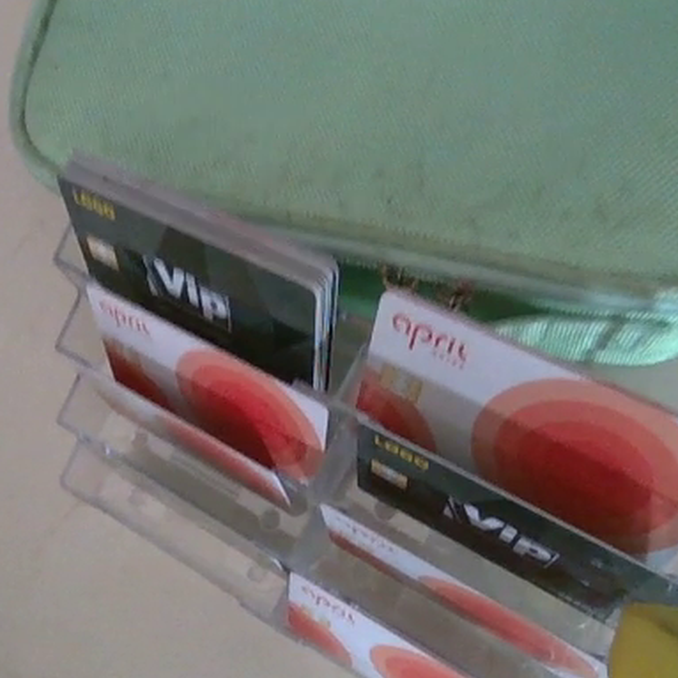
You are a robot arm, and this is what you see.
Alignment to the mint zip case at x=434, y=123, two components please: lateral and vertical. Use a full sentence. Aiming the tool tip at the mint zip case at x=434, y=123 without moving forward requires 48 mm right and 51 mm up.
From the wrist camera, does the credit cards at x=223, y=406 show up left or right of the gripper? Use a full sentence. To reach the credit cards at x=223, y=406, the hand has to go left.
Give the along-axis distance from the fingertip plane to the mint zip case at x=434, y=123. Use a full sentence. Moving straight along its axis, the tool tip reaches the level of the mint zip case at x=434, y=123 after 140 mm.
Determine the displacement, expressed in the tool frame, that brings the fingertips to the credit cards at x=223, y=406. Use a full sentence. The gripper should go 12 mm left, 29 mm down and 120 mm forward.
